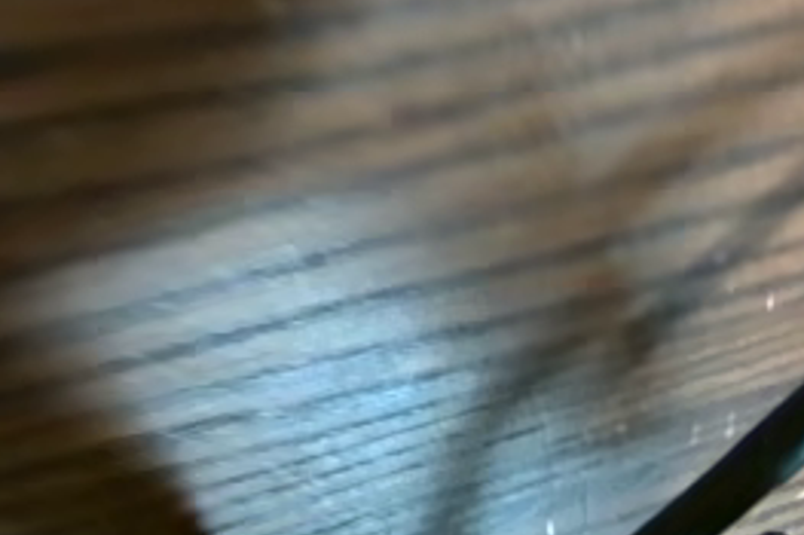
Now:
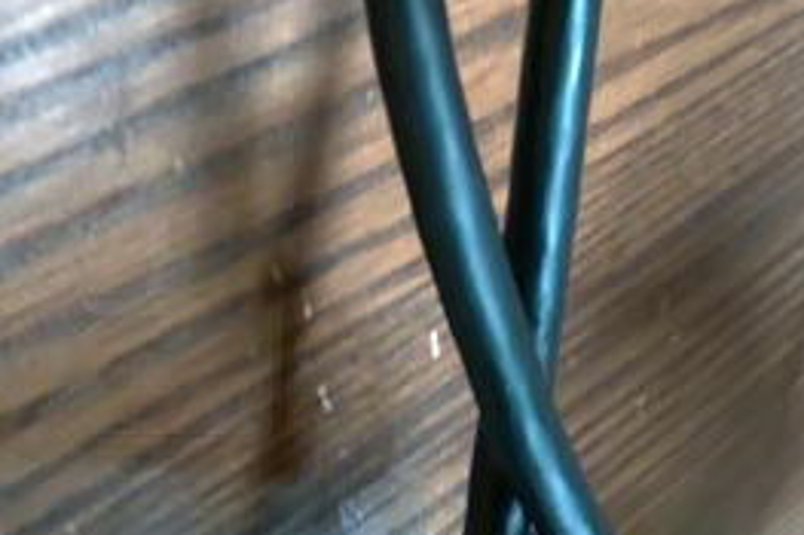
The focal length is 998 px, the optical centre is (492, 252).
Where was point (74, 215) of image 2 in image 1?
out of view
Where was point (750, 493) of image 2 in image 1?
out of view
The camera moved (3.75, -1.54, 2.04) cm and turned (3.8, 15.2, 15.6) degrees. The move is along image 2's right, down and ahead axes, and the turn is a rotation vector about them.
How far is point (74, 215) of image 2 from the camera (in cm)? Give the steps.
Match in image 1: out of view, so can't triangulate
Estimated depth ~ 7.3 cm
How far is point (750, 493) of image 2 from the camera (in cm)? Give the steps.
Match in image 1: out of view, so can't triangulate
Estimated depth ~ 15.8 cm
